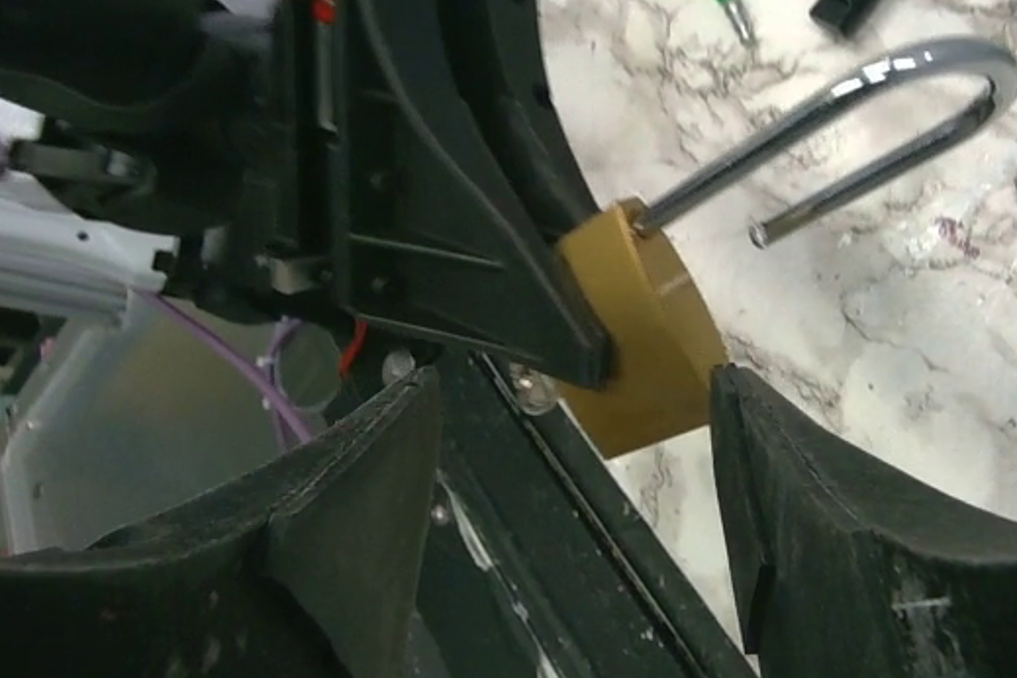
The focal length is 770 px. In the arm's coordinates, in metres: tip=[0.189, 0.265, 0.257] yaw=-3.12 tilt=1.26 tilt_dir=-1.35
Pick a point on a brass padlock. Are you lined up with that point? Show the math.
Brass padlock: at (633, 326)
Going straight down, the gripper lands at: (672, 410)
Offset right in the picture ≈ -0.005 m
Offset up in the picture ≈ 0.019 m
Picture right, in the arm's axes = (cos(yaw), sin(yaw)) = (cos(-3.12), sin(-3.12)) = (-1.000, -0.022)
Picture up, in the arm's axes = (-sin(yaw), cos(yaw)) = (0.022, -1.000)
Move = offset right · picture right + offset up · picture up = -0.005 · (-1.000, -0.022) + 0.019 · (0.022, -1.000) = (0.005, -0.019) m
New position = tip + move = (0.189, 0.265) + (0.005, -0.019) = (0.194, 0.246) m
Length of the move = √(0.005² + (-0.019)²) = 0.01965 m
Lined up (within 0.02 m)? 0.01965 < 0.02, so yes
